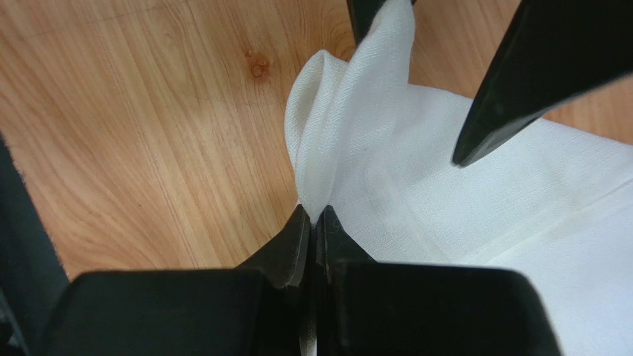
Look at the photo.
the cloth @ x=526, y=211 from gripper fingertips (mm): 127
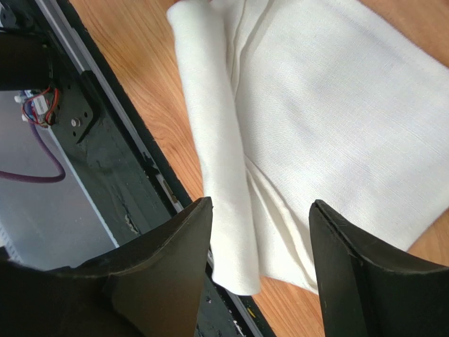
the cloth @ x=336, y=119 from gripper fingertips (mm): 99
